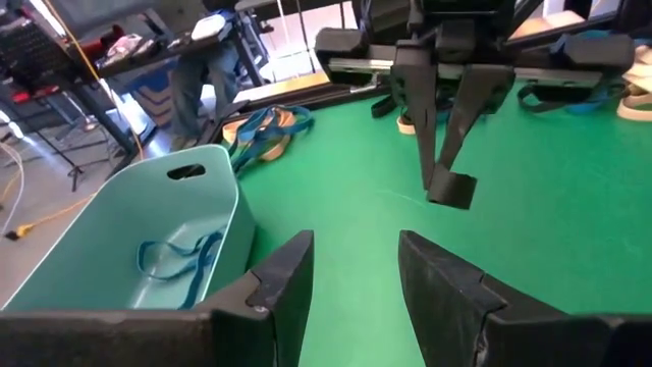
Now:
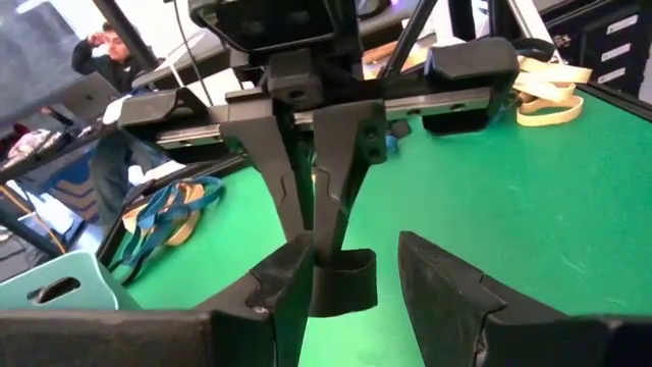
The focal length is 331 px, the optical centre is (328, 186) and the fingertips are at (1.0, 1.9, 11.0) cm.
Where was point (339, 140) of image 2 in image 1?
[478, 90]
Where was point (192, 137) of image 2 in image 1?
[355, 66]
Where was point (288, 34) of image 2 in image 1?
[460, 3]
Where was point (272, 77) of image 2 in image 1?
[442, 38]
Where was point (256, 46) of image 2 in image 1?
[434, 10]
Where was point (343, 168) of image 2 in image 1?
[473, 112]
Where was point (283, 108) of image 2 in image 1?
[435, 58]
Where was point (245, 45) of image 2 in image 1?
[425, 7]
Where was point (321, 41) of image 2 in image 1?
[485, 15]
